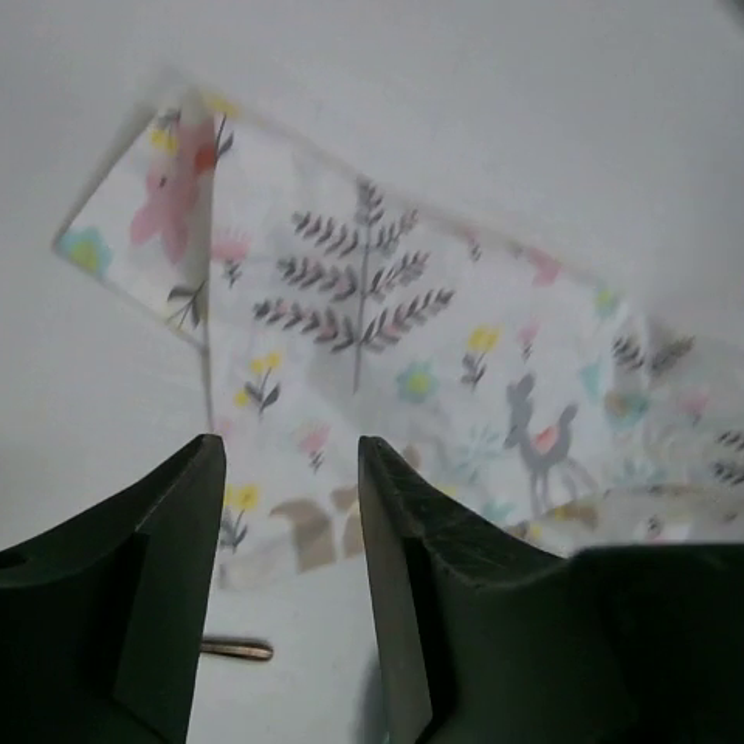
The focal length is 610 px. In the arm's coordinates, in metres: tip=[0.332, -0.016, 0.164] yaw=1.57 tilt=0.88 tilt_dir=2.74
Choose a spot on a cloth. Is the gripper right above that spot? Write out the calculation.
Cloth: at (433, 341)
Where the gripper would land: (160, 386)
Error right in the image ≈ 0.157 m
Error up in the image ≈ 0.019 m
Image right, in the arm's axes = (cos(yaw), sin(yaw)) = (cos(1.57), sin(1.57)) = (0.001, 1.000)
Image up, in the arm's axes = (-sin(yaw), cos(yaw)) = (-1.000, 0.001)
Move = error right × image right + error up × image up = 0.157 × (0.001, 1.000) + 0.019 × (-1.000, 0.001) = (-0.019, 0.157) m
Target = tip + move = (0.332, -0.016) + (-0.019, 0.157) = (0.313, 0.141) m
Length of the move = √((-0.019)² + 0.157²) = 0.158 m
Lined up (within 0.02 m)? 0.158 ≥ 0.02, so no
